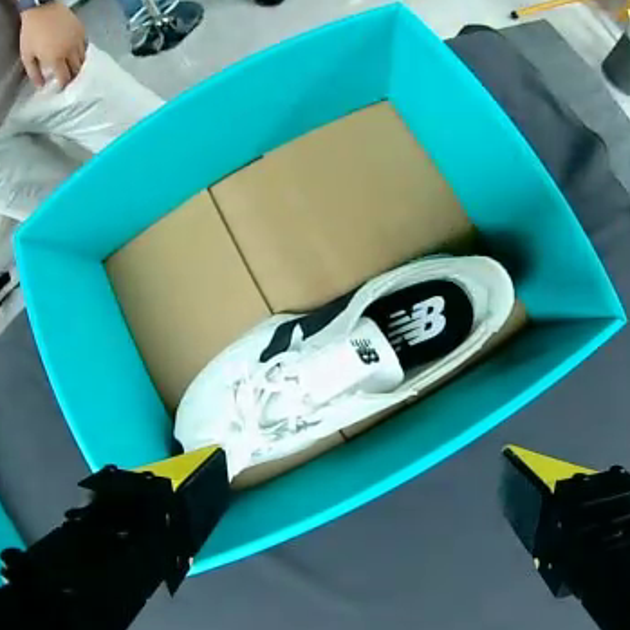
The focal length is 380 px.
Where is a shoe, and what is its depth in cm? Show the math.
Position in the image: (304, 376)
Opposite edges: (318, 308), (371, 415)
Size in the image = sqrt((371 - 318)**2 + (415 - 308)**2) = 119 px
Actual size ~ 8.5 cm
Distance from the camera = focal length * actual size / size in the image = 380 * 8.5 / 119 = 27.1 cm
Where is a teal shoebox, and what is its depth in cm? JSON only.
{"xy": [370, 58], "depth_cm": 28.1}
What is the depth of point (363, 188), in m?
0.351
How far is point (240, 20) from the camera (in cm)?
121.2
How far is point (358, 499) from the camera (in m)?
0.204
